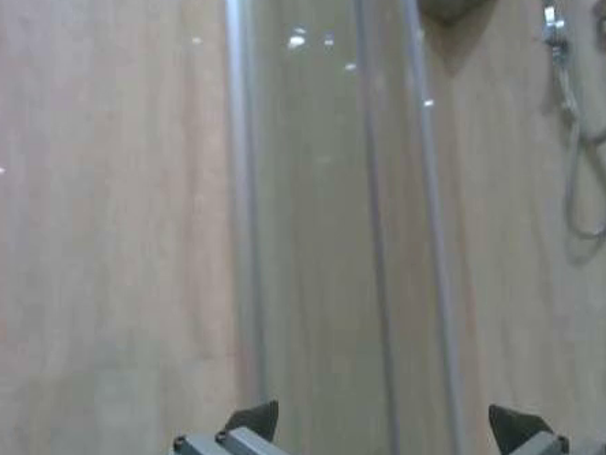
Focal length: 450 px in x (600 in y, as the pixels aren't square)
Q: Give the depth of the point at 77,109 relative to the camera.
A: Roughly 88.4 centimeters from the viewpoint.
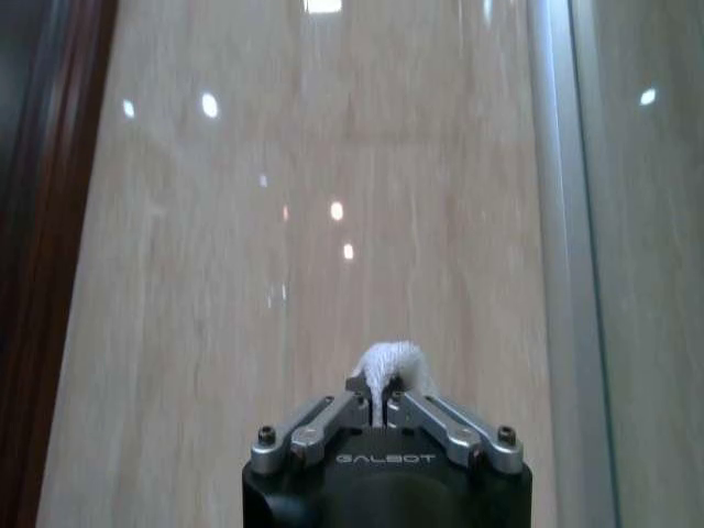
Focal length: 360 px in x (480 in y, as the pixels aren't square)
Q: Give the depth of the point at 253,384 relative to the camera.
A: Roughly 36.8 centimeters from the viewpoint.
